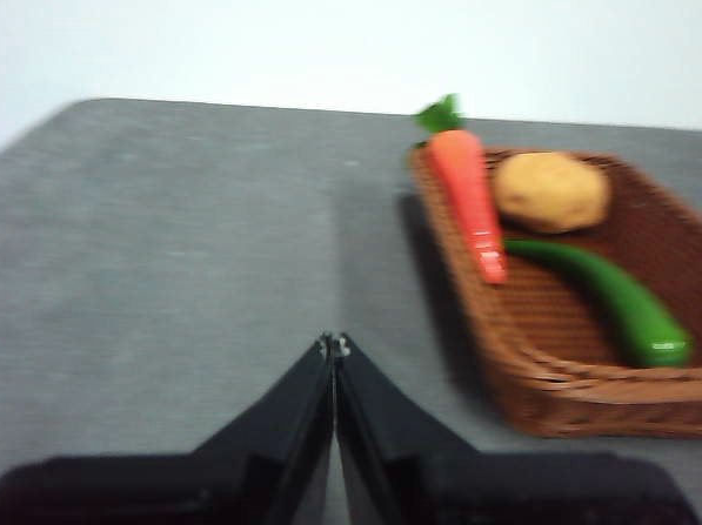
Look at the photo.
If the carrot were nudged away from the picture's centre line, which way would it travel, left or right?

right

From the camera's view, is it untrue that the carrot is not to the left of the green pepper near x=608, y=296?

yes

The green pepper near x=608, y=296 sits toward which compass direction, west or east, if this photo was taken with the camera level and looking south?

west

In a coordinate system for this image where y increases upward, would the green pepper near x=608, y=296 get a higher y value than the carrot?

no

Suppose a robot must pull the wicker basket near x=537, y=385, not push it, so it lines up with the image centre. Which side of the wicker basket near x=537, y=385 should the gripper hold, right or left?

left

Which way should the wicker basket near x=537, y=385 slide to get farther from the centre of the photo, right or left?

right

